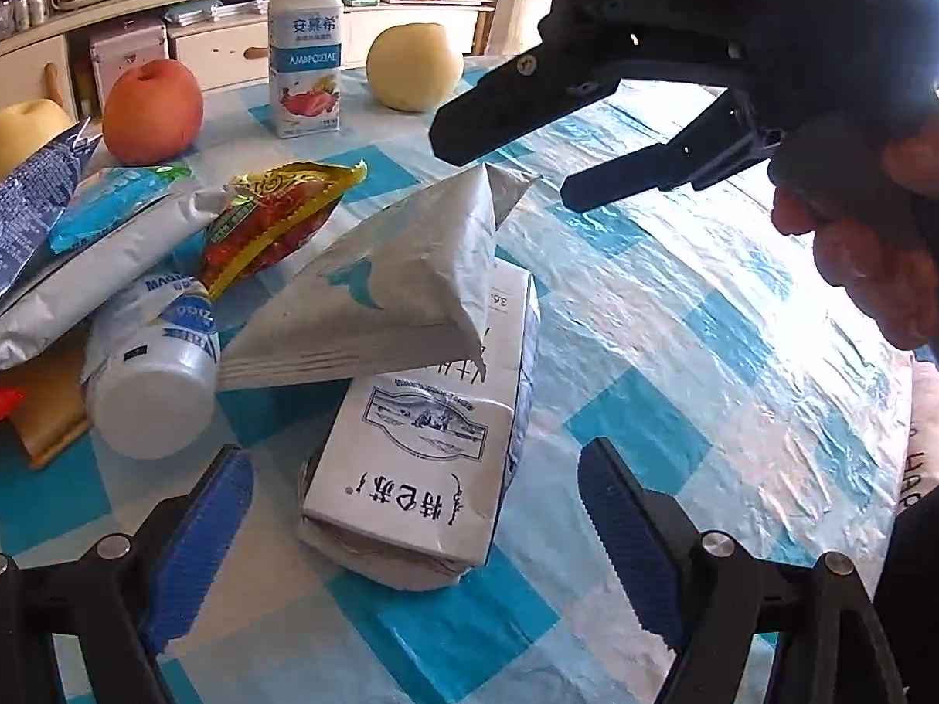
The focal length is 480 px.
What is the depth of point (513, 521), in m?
0.17
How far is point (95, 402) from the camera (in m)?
0.13
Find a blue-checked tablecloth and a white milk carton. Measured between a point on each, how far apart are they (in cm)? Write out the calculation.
Blue-checked tablecloth: at (692, 312), depth ≈ 25.9 cm
White milk carton: at (421, 474), depth ≈ 13.7 cm
Difference in the image plane ≈ 17.8 cm
Depth difference = 25.9 − 13.7 = 12.2 cm
Straight-line distance = √(difference in the image plane² + depth difference²) = √(17.8² + 12.2²) = 21.6 cm
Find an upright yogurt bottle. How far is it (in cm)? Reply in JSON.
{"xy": [304, 48], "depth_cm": 28.8}
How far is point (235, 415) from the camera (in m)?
0.18
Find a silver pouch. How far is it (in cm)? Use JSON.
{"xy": [390, 289], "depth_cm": 13.0}
